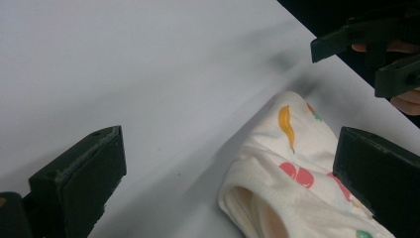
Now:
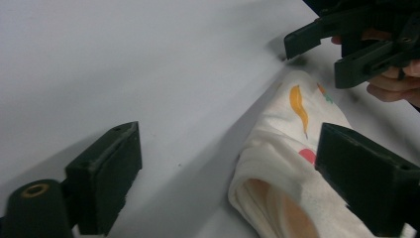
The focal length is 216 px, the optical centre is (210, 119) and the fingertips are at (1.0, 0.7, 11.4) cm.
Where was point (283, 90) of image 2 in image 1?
[274, 110]
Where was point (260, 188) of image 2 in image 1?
[245, 195]
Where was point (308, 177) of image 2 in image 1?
[284, 186]
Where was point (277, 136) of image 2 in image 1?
[261, 151]
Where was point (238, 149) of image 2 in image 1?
[230, 162]
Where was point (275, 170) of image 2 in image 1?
[257, 179]
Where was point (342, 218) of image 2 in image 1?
[311, 221]
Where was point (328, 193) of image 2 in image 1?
[301, 200]
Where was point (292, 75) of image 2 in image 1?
[284, 96]
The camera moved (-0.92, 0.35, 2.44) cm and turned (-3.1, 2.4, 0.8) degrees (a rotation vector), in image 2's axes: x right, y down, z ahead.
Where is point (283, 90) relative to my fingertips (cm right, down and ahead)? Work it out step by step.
Same point in image 1: (274, 110)
Lens distortion: small
Corrected for the turn = (274, 110) rotated by (3.1, -2.4, -0.8) degrees = (264, 98)
Disparity in x = 264 - 283 = -19 px
Pixels from centre = 264 - 210 = 54 px
Depth = (focal length * move right - pixels from centre * move ahead) / disparity = (216 * (-0.92) - 54 * 2.44) / (-19) = (-198.72 - 131.76) / (-19) = -330.48 / (-19) = 17.4 cm
Right of the camera = (x - centre x) * depth / focal length = (283 - 210) * 17.4 / 216 = 5.9 cm
Down from the camera = (y - centre y) * depth / focal length = (90 - 119) * 17.4 / 216 = -2.3 cm
Offset = (right, down, depth) - fingertips = (5.9, -2.3, 17.4) - (1.0, 0.7, 11.4) = (4.9, -3.0, 6.0) cm
Would closing now pinch that exact spot? no
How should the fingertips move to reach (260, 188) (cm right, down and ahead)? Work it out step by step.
Same point in image 1: (245, 195)
Lens distortion: small
Corrected for the turn = (245, 195) rotated by (3.1, -2.4, -0.8) degrees = (236, 181)
Disparity in x = 236 - 260 = -24 px
Pixels from centre = 236 - 210 = 26 px
Depth = (focal length * move right - pixels from centre * move ahead) / disparity = (216 * (-0.92) - 26 * 2.44) / (-24) = (-198.72 - 63.44) / (-24) = -262.16 / (-24) = 10.9 cm
Right of the camera = (x - centre x) * depth / focal length = (260 - 210) * 10.9 / 216 = 2.5 cm
Down from the camera = (y - centre y) * depth / focal length = (188 - 119) * 10.9 / 216 = 3.5 cm
Offset = (right, down, depth) - fingertips = (2.5, 3.5, 10.9) - (1.0, 0.7, 11.4) = (1.5, 2.8, -0.5) cm
Would closing now pinch that exact spot? no
